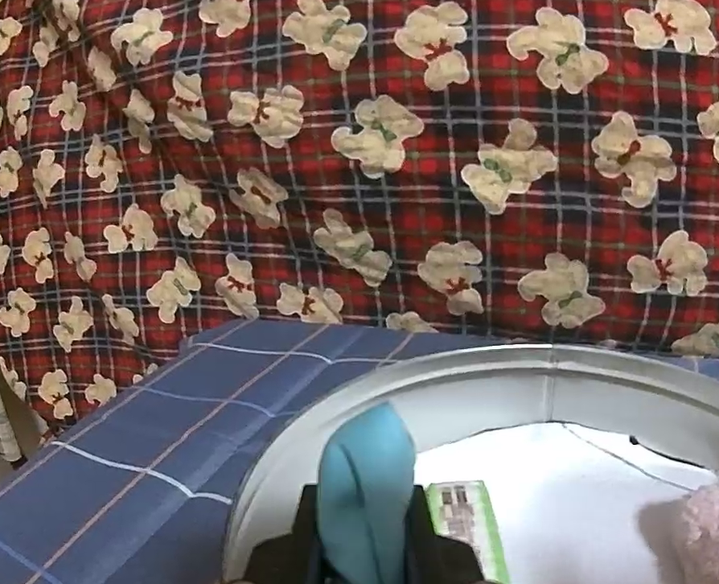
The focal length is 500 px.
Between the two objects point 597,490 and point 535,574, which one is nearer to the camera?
point 535,574

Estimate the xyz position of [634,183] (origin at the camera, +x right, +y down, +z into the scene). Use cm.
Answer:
(21.8, -9.6, 34.4)

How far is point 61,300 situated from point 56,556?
515mm

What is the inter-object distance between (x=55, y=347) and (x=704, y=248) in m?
0.80

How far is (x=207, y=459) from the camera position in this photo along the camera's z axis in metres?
0.28

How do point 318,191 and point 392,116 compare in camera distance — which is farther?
point 318,191

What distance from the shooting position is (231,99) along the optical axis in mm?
425

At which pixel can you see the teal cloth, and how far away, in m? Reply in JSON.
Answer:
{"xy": [363, 511], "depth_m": 0.092}

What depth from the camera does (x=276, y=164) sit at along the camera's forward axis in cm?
43.9

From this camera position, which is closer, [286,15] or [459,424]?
[459,424]

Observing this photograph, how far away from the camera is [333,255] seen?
471 millimetres

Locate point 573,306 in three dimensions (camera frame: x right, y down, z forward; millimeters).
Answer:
(187, 8, 402)

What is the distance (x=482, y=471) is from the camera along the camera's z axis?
0.25 metres

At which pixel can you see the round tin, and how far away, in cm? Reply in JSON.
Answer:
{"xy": [536, 362], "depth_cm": 27.1}

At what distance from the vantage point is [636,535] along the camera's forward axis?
18.9 cm

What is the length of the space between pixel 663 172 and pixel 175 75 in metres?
0.44

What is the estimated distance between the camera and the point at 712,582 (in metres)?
0.13

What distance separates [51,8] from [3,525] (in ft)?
1.93

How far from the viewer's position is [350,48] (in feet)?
1.25
